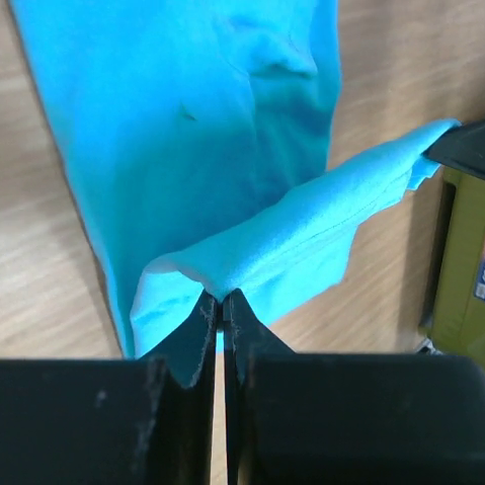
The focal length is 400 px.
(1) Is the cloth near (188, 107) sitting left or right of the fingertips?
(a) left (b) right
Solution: a
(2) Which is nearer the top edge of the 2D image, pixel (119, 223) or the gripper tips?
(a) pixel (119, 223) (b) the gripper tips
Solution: a
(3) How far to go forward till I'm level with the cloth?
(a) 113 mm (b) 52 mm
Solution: a
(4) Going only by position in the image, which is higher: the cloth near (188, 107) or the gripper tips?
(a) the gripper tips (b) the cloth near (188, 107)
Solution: b
